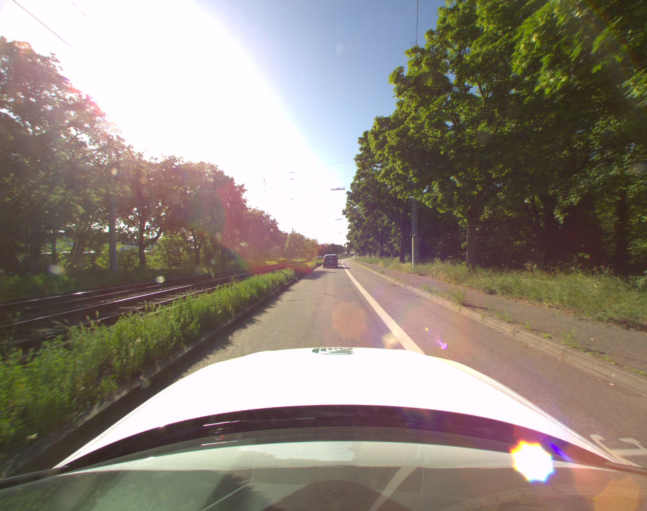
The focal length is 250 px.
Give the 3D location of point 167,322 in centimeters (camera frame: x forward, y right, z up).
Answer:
(398, -240, -103)

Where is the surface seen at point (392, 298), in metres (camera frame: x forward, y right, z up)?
(8.41, 2.32, -1.43)

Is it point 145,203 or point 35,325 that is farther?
point 145,203

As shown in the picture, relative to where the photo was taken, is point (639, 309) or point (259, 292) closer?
point (639, 309)

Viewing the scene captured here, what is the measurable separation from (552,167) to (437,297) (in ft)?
15.0

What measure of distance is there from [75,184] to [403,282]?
1848 centimetres

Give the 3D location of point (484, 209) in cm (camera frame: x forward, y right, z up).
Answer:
(1555, 1009, 285)

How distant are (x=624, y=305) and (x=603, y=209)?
23170mm

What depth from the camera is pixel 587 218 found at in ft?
50.6

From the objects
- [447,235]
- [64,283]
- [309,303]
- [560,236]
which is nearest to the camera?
[309,303]

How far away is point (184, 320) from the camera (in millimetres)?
4408

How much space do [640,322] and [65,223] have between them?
2560cm

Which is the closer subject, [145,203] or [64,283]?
[64,283]

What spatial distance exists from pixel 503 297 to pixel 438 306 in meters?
2.03

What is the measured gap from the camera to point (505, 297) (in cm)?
742

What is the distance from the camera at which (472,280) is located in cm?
884

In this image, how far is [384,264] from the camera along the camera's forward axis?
83.6 ft

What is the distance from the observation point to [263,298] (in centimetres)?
802

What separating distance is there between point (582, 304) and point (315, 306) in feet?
20.0

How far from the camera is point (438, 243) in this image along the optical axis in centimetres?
2351

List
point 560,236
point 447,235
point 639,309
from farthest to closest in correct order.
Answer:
point 447,235 → point 560,236 → point 639,309

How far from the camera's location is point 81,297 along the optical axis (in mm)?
9266

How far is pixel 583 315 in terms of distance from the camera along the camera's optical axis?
5.23m
